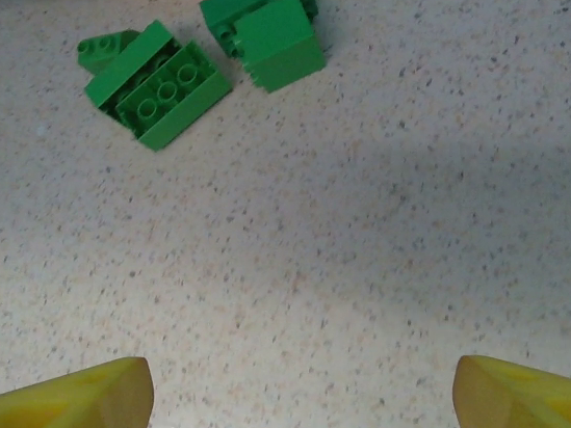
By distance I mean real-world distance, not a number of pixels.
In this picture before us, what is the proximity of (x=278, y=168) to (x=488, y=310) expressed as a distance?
13.3 centimetres

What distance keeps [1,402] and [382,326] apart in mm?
166

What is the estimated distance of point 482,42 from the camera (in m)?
0.221

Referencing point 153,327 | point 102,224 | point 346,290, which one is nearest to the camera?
point 346,290

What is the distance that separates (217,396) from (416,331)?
0.364ft

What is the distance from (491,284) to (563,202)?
0.172 ft

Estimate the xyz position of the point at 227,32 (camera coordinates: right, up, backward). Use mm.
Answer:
(-34, 106, -242)

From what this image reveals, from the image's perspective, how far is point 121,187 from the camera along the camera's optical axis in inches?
10.53

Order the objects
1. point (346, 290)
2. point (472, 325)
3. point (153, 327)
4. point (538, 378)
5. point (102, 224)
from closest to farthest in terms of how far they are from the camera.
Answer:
point (538, 378) → point (472, 325) → point (346, 290) → point (153, 327) → point (102, 224)

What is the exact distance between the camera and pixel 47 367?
0.828 feet

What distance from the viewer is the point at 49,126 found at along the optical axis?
0.979ft

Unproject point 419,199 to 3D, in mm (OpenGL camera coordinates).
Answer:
(70, 7, -211)

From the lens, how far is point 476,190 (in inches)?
8.02

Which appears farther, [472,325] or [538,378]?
[472,325]

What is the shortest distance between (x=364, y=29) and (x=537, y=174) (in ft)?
0.417

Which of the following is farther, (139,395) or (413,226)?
(413,226)

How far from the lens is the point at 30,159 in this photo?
0.973 ft

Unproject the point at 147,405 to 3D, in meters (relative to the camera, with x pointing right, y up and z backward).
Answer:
(-0.031, -0.043, -0.091)

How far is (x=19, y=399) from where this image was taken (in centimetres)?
7.1

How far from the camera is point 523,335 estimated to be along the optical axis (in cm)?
18.3

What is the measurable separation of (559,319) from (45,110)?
34.8 centimetres

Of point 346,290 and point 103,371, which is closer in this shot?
point 103,371

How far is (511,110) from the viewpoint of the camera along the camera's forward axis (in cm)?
20.8
